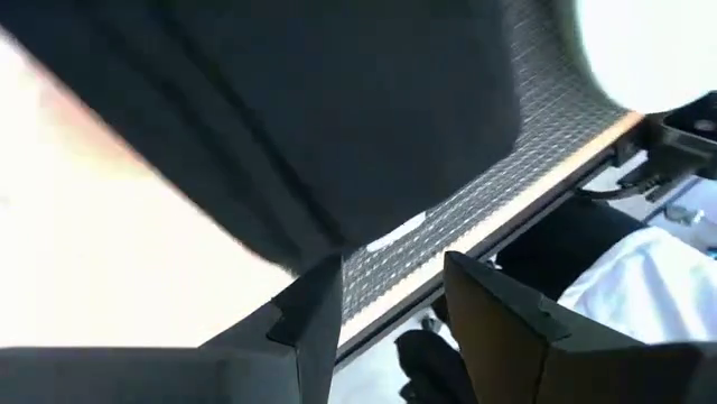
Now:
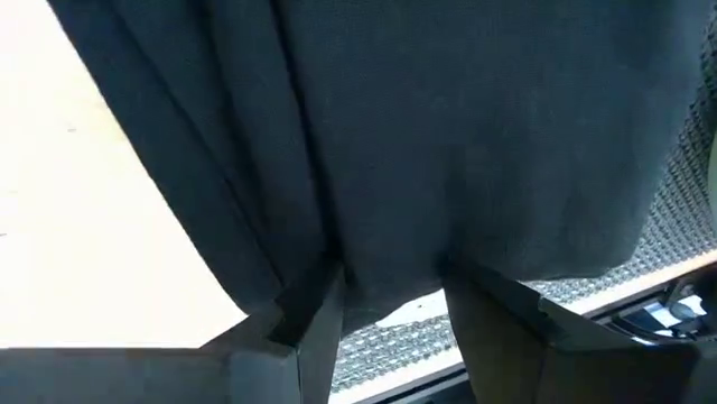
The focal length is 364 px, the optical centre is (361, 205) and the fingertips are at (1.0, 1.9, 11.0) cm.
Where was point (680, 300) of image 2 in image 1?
[631, 158]
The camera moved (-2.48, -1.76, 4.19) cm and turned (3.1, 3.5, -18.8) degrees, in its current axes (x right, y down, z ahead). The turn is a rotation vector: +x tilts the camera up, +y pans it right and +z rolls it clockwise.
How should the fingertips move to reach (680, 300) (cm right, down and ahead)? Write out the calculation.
In image 1: (631, 158)
Lens distortion: small
Corrected for the turn = (631, 158) rotated by (-3.1, -3.5, 18.8) degrees = (596, 261)
Parallax in x = 596 - 680 = -84 px
Pixels from centre = 596 - 361 = 235 px
Depth = (focal length * move right - pixels from centre * move ahead) / parallax = (364 * (-2.48) - 235 * 4.19) / (-84) = (-902.72 - 984.65) / (-84) = -1887.37 / (-84) = 22.5 cm
Right of the camera ≈ 20.0 cm
Down from the camera ≈ 5.9 cm
From the fingertips = (right, down, depth) - fingertips = (20.0, 5.9, 22.5) - (1.0, 1.9, 11.0) = (19.0, 4.0, 11.5) cm
Is that point where the fingertips would close? no
